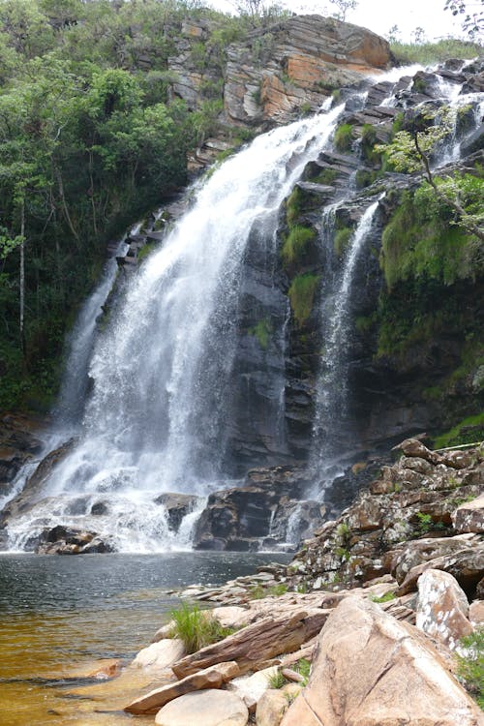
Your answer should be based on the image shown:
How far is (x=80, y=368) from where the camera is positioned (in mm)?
30156

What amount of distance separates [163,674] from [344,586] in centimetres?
319

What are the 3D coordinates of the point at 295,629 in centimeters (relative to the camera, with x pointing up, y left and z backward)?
(-234, -47, -585)

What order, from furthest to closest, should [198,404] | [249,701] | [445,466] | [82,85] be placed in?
[82,85], [198,404], [445,466], [249,701]

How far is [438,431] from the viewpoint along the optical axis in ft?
67.8

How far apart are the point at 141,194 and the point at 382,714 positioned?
1303 inches

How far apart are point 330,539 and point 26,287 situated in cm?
2707

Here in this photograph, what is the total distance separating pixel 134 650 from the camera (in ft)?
24.1

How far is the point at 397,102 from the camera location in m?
29.4

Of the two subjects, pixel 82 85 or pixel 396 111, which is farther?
pixel 82 85

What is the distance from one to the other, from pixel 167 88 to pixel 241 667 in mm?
39191

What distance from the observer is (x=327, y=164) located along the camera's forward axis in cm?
2652

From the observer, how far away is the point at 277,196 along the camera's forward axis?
28.1 meters

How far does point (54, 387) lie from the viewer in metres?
30.4

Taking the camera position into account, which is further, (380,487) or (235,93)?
(235,93)

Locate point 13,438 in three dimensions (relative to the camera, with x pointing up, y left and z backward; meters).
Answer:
(-3.15, 9.61, -27.95)

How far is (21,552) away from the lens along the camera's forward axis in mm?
19000

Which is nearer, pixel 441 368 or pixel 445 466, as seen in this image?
pixel 445 466

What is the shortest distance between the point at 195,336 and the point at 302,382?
5.03 metres

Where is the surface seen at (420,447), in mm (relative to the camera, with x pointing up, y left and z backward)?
(-1216, -2564, -9562)

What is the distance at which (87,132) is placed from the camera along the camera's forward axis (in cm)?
3356

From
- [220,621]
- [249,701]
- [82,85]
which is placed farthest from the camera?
[82,85]

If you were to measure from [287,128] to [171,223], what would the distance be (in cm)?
789
